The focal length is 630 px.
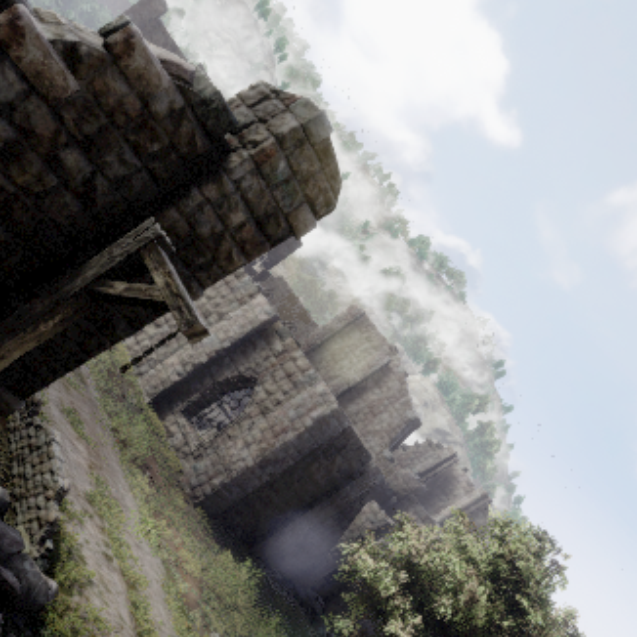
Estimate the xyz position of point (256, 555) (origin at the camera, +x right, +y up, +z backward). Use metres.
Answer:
(-2.46, -9.49, -23.64)

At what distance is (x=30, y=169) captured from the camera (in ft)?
23.7

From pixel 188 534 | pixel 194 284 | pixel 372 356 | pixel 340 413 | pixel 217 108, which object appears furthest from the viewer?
pixel 372 356

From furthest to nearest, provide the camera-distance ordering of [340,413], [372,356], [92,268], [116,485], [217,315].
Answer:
[372,356]
[217,315]
[340,413]
[116,485]
[92,268]

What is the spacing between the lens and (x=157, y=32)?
48.2 metres

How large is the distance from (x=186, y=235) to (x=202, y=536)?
510 inches

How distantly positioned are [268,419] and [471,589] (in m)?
8.89

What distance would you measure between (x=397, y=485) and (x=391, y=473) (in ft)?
3.74

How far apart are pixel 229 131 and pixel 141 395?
17005mm

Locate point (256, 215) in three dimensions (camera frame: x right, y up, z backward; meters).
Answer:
(-0.78, 1.24, -8.47)

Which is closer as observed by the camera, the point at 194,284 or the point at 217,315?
the point at 194,284

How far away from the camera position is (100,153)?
747 centimetres

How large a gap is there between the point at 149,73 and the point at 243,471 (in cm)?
1478

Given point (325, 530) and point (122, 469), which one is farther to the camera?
point (325, 530)

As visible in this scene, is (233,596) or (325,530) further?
(325,530)

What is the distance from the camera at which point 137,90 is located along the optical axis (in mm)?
7305

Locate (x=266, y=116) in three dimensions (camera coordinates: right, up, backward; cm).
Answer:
(-63, 240, -836)

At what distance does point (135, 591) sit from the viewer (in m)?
11.8

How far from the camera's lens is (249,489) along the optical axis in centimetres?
2066

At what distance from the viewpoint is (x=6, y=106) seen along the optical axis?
22.3ft

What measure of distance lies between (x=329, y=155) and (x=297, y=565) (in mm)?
22716

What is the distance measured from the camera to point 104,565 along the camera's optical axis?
37.3 ft

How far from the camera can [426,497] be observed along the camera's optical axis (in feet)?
157
